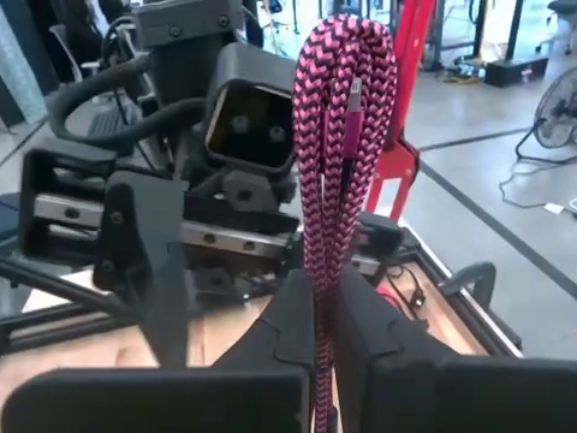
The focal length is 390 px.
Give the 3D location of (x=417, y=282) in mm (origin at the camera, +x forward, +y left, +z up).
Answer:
(664, -218, -111)

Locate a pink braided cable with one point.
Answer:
(341,144)

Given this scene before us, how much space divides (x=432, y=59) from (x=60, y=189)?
222.37 inches

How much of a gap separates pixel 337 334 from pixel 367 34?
0.06 metres

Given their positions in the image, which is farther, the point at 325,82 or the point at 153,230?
the point at 153,230

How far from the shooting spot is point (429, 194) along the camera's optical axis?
2.54m

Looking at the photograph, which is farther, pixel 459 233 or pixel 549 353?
pixel 459 233

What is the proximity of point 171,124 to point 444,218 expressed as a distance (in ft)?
7.58

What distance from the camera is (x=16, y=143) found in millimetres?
4041

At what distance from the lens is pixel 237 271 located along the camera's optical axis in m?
0.21

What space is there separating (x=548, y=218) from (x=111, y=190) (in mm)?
2527

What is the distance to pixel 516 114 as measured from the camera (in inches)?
138.36

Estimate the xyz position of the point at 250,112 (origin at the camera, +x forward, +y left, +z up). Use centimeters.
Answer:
(17.7, 1.7, 4.7)

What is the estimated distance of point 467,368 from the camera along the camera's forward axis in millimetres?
40

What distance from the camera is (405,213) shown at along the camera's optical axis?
2383mm

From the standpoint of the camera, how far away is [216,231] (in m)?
0.19

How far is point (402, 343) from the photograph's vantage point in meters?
0.07

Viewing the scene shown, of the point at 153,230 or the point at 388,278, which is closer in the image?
the point at 153,230
